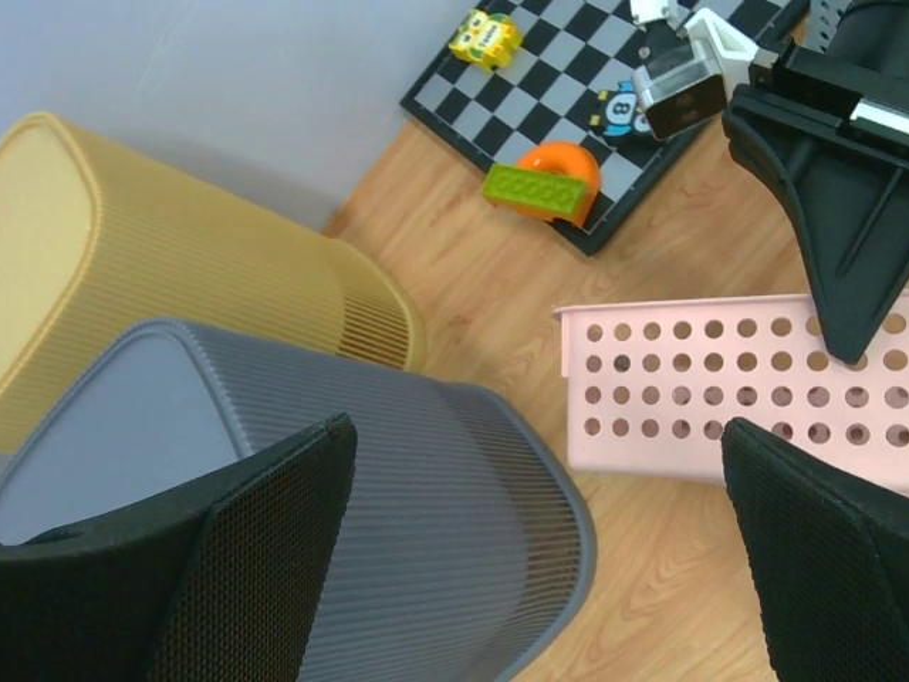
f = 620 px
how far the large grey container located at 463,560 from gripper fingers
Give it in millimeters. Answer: 225 millimeters
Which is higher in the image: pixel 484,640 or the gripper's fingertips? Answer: the gripper's fingertips
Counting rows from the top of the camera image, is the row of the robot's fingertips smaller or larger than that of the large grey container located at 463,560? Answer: smaller
